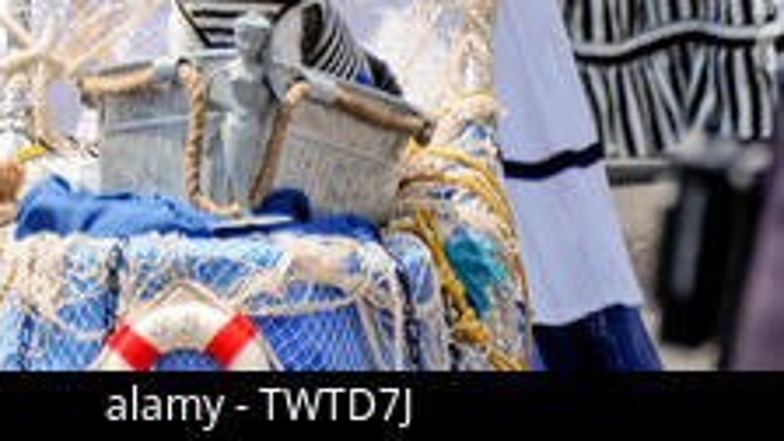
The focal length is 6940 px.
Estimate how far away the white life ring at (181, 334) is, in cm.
642.3
